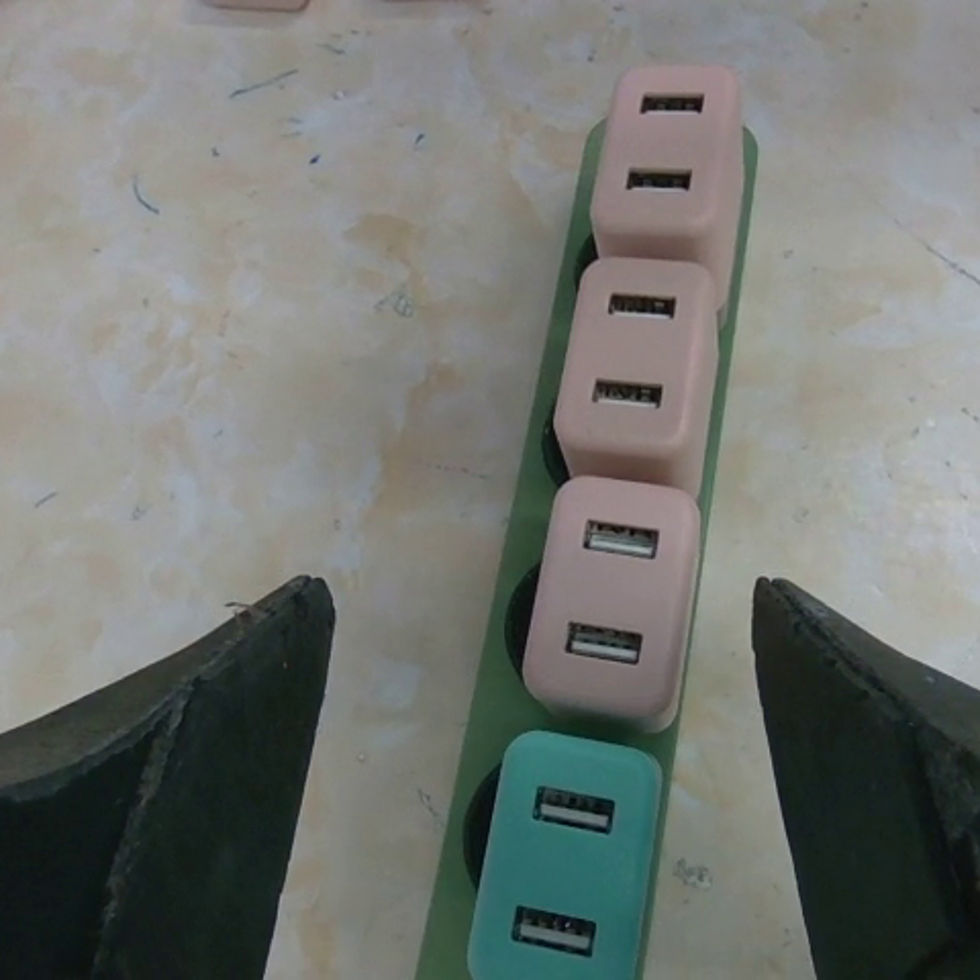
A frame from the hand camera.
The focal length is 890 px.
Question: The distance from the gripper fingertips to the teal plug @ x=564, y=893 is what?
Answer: 2 in

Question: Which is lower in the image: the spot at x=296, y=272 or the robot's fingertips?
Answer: the robot's fingertips

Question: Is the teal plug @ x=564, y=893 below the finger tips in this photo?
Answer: yes

